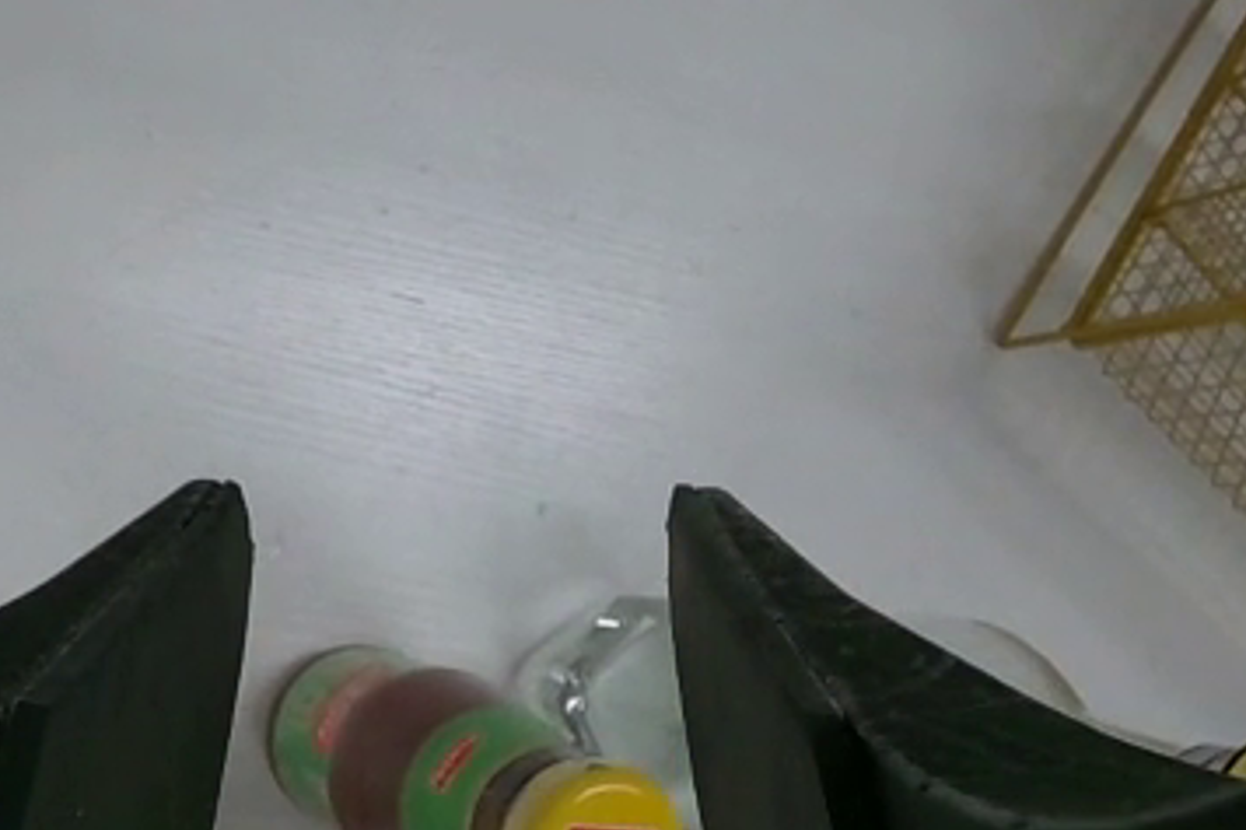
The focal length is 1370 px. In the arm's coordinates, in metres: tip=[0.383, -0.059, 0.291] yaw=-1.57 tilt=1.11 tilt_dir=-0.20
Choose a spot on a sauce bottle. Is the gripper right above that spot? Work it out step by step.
Sauce bottle: at (467, 786)
Where the gripper would land: (143, 577)
Error right in the image ≈ 0.048 m
Error up in the image ≈ -0.045 m
Image right, in the arm's axes = (cos(yaw), sin(yaw)) = (cos(-1.57), sin(-1.57)) = (0.001, -1.000)
Image up, in the arm's axes = (-sin(yaw), cos(yaw)) = (1.000, 0.001)
Move = error right × image right + error up × image up = 0.048 × (0.001, -1.000) + (-0.045) × (1.000, 0.001) = (-0.045, -0.048) m
Target = tip + move = (0.383, -0.059) + (-0.045, -0.048) = (0.338, -0.107) m
Distance to move = √((-0.045)² + (-0.048)²) = 0.066 m
Lined up (within 0.02 m)? 0.066 ≥ 0.02, so no
